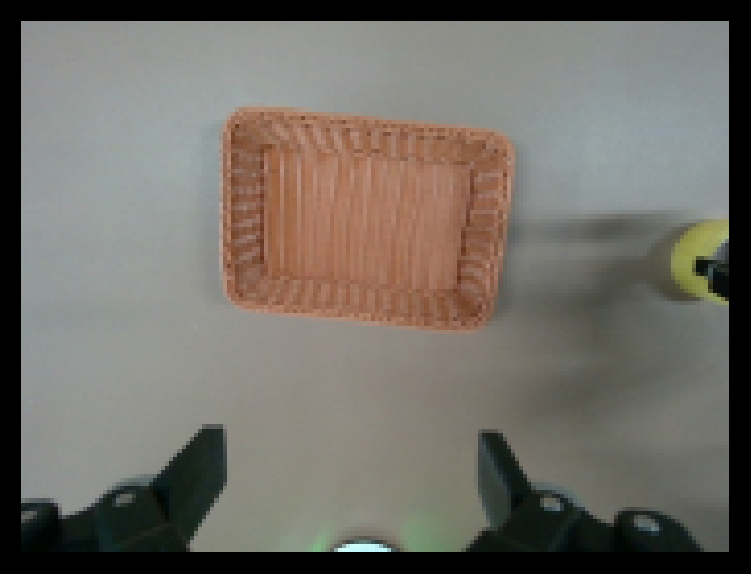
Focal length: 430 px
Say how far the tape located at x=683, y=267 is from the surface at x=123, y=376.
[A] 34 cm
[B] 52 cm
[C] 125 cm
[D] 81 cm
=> D
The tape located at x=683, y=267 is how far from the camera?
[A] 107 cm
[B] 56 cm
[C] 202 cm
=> B
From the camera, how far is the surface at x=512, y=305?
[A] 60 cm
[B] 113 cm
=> A
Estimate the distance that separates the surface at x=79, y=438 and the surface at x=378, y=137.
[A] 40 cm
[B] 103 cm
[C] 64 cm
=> C
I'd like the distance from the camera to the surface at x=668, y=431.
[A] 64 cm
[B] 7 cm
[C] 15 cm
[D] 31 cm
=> A
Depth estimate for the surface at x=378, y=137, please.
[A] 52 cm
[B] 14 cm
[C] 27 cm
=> A
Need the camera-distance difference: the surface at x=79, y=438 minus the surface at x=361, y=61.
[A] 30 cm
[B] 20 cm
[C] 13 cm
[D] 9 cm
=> C
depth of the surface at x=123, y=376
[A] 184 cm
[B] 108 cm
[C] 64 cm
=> C
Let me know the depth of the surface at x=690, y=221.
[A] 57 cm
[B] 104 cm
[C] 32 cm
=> A
